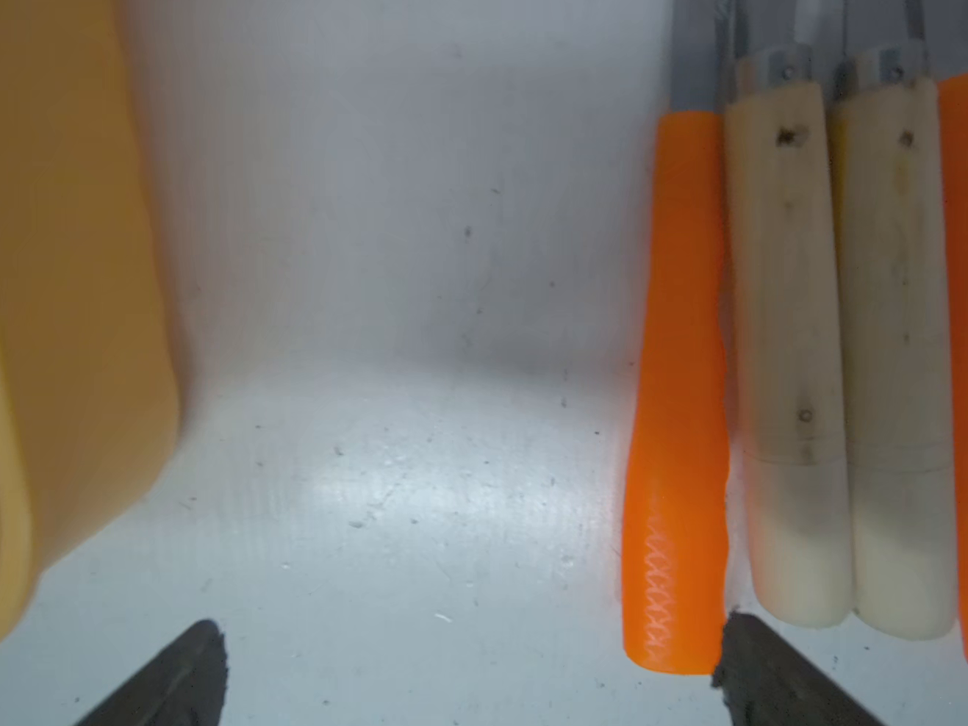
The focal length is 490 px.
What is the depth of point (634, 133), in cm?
12.9
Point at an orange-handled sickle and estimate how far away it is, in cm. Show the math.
Position in the image: (680, 458)
Opposite edges: (672, 672), (681, 112)
Size in pixels = √((681 - 672)² + (672 - 112)²) = 560 px
Physical size ≈ 13.8 cm
Depth = focal length × physical size / size in pixels = 490 × 13.8 / 560 = 12.1 cm
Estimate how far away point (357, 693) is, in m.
0.171
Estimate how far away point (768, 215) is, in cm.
11.3
